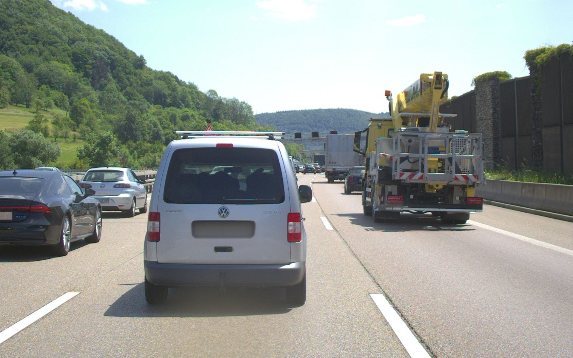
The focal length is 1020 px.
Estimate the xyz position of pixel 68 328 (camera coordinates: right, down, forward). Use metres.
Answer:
(-2.04, 1.43, 9.64)

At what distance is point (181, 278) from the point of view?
10.1m

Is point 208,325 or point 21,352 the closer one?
point 21,352

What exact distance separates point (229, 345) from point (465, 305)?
3597 millimetres

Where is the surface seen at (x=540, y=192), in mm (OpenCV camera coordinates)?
(8584, 562, 34354)

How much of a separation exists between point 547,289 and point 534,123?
38.4 metres

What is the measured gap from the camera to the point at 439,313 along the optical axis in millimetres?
10478

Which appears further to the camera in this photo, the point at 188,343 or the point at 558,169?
the point at 558,169

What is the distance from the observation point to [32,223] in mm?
15623

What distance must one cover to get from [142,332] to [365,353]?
223 centimetres

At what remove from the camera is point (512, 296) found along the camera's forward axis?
1200cm

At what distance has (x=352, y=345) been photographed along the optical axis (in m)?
8.77

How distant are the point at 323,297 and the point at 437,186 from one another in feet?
43.3

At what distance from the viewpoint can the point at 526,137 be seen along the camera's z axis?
50.8 metres

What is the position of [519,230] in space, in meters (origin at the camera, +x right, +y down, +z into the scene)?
(5.55, 1.30, 24.18)

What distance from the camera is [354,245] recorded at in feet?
64.0

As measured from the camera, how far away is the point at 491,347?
28.4ft

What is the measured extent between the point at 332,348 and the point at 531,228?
17755 millimetres

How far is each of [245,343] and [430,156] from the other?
50.9 feet

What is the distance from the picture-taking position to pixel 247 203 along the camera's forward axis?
35.6ft

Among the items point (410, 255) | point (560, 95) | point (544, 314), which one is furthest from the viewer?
point (560, 95)

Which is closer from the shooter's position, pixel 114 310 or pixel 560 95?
pixel 114 310

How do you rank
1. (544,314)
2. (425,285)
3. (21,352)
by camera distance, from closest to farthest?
(21,352)
(544,314)
(425,285)
